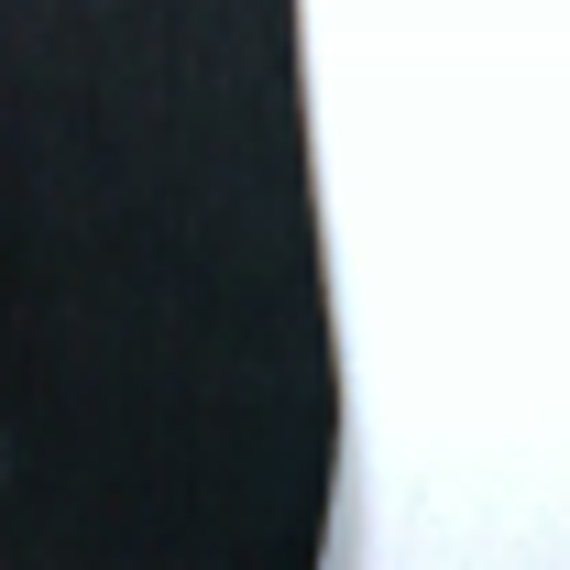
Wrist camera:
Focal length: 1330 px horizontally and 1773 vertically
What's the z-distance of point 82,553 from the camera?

The depth is 7.6 centimetres.

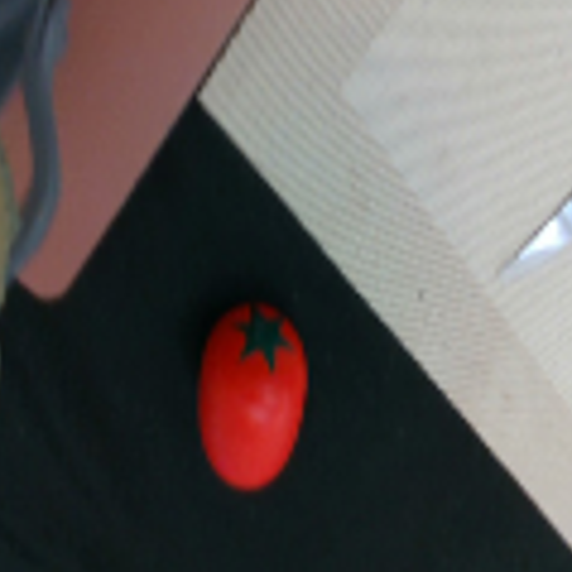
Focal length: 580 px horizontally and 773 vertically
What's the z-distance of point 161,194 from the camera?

The depth is 24.9 centimetres.

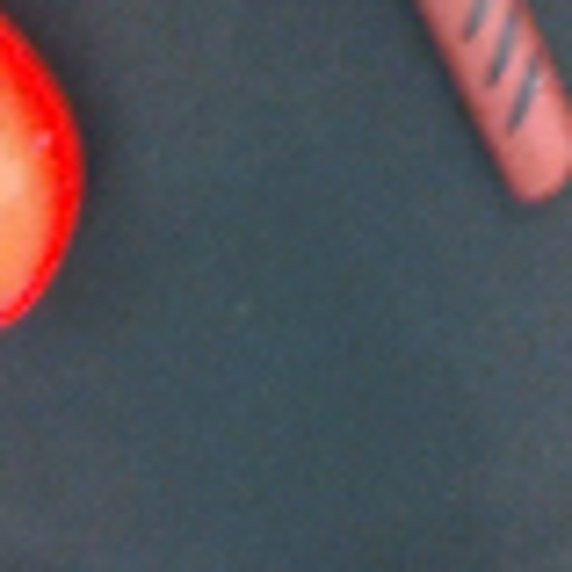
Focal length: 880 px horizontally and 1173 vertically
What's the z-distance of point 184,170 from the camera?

The depth is 23.6 centimetres.

